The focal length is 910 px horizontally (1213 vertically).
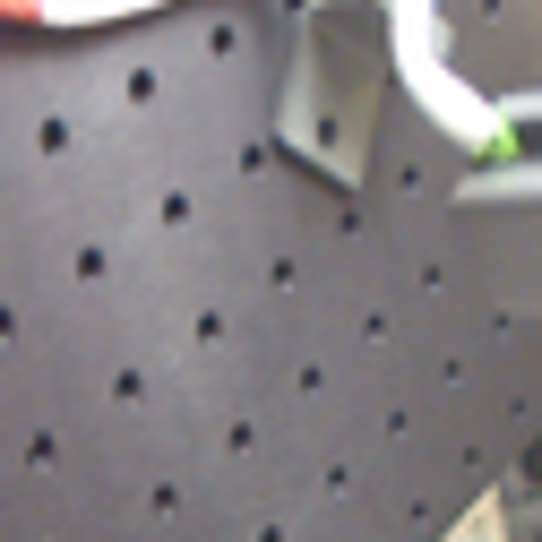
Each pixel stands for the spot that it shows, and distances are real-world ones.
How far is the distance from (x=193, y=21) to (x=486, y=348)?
5.03 inches

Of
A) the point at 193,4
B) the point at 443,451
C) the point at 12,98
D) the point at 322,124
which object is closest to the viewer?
the point at 12,98

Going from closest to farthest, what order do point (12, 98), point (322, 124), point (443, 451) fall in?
point (12, 98) → point (322, 124) → point (443, 451)

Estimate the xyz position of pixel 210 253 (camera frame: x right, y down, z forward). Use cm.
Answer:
(-1.5, -0.3, 22.6)

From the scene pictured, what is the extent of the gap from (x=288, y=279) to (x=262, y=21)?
54 millimetres

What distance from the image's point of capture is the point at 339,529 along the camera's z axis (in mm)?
255

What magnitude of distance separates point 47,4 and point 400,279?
0.394ft

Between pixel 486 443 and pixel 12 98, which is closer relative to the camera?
pixel 12 98

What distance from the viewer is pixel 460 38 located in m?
0.271

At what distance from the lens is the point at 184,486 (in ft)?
0.740

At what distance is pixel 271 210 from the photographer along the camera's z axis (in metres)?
0.235

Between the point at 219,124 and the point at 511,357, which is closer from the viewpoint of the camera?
the point at 219,124

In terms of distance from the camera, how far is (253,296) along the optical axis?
0.234 m

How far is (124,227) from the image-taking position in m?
0.212

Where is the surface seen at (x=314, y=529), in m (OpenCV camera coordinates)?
(0.012, 0.054, 0.250)

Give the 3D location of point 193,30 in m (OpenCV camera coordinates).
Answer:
(-0.019, -0.044, 0.219)

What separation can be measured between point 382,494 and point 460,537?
21.9 cm

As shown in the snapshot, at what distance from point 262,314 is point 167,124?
4.6 centimetres

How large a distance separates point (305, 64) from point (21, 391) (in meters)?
0.096

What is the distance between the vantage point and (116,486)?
0.215m

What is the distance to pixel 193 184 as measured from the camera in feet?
0.728

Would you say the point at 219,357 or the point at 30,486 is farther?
the point at 219,357

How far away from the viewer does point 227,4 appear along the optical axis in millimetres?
224
